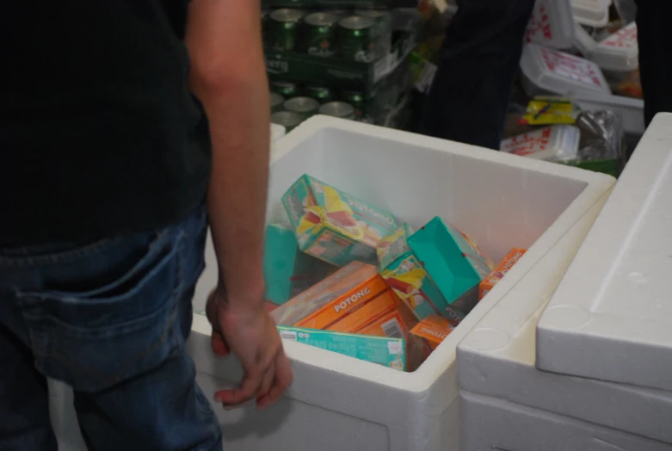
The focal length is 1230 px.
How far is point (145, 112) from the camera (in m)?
1.186
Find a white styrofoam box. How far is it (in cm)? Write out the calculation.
Location: (558, 72)
Edge pixels: (520, 64), (608, 84)
Size in the image = sqrt((608 - 520)**2 + (84 - 64)**2) = 90 px
True size ~ 19.2 cm
Distance from the camera = focal length * true size / size in the image = 1230 * 19.2 / 90 = 262.4 cm
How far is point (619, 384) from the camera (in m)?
1.368
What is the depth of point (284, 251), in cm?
189.2
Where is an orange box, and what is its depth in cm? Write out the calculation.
Location: (332, 298)
Edge pixels: (276, 323), (379, 276)
Size in the image = sqrt((379 - 276)**2 + (323 - 276)**2) = 113 px
True size ~ 16.2 cm
Distance from the camera = focal length * true size / size in the image = 1230 * 16.2 / 113 = 176.3 cm
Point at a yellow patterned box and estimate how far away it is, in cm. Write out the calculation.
Location: (335, 223)
Edge pixels: (282, 197), (377, 244)
Size in the image = sqrt((377 - 282)**2 + (244 - 197)**2) = 106 px
True size ~ 15.8 cm
Distance from the camera = focal length * true size / size in the image = 1230 * 15.8 / 106 = 183.3 cm
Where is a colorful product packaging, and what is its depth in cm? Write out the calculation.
Location: (352, 345)
Edge pixels: (278, 329), (405, 355)
Size in the image = sqrt((405 - 278)**2 + (355 - 329)**2) = 130 px
True size ~ 17.0 cm
Distance from the camera = focal length * true size / size in the image = 1230 * 17.0 / 130 = 160.8 cm
